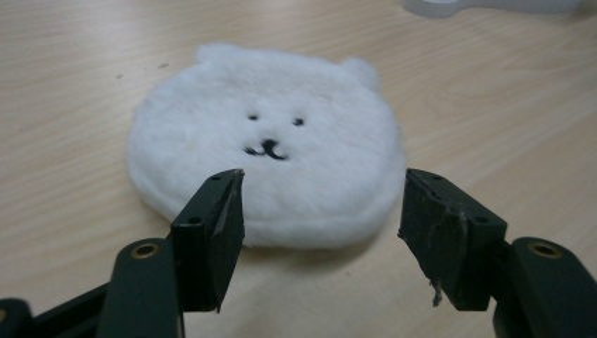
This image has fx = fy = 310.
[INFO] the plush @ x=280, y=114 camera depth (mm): 165
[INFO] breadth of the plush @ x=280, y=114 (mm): 142
